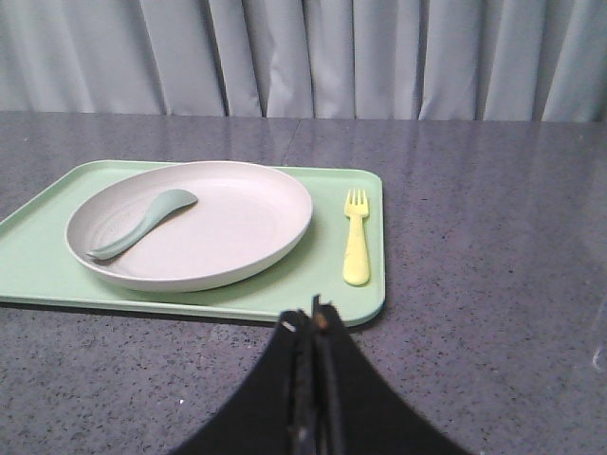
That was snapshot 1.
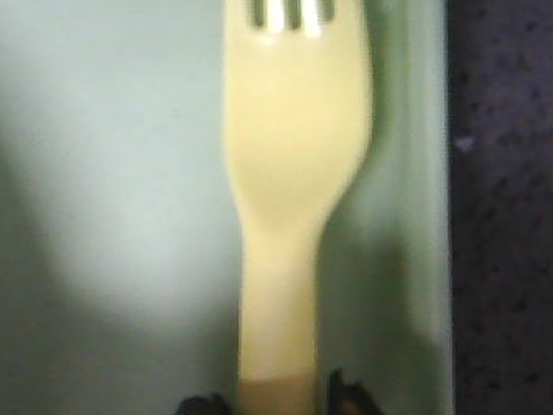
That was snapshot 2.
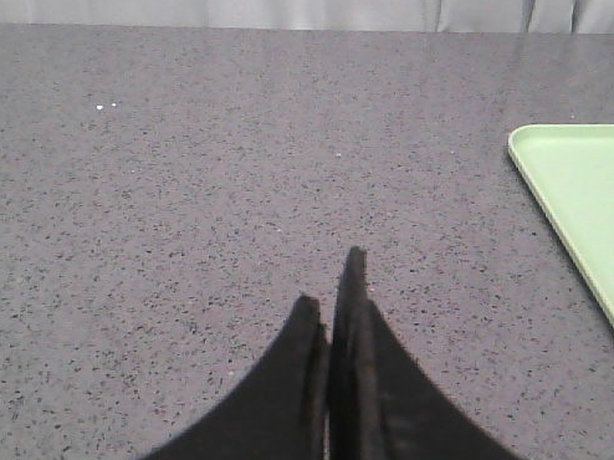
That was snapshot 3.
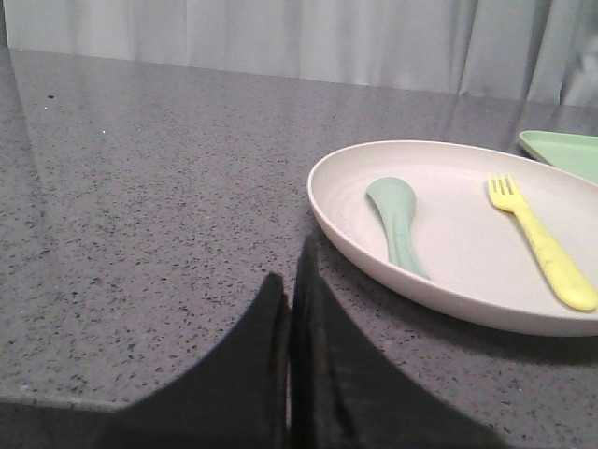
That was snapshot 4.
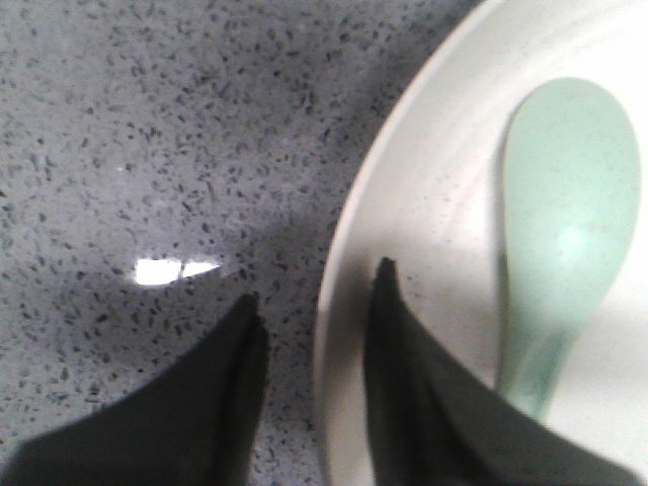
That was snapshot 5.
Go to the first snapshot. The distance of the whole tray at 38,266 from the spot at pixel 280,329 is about 396 mm.
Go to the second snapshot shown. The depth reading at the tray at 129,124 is 132 mm.
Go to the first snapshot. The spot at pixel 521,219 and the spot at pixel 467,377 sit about 230 mm from each other.
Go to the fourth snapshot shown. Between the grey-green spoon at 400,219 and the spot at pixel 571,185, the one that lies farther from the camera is the spot at pixel 571,185.
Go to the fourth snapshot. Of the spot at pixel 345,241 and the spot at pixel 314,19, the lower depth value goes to the spot at pixel 345,241.
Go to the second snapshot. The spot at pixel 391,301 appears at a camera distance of 130 mm.
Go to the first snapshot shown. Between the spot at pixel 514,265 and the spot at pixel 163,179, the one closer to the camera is the spot at pixel 514,265.
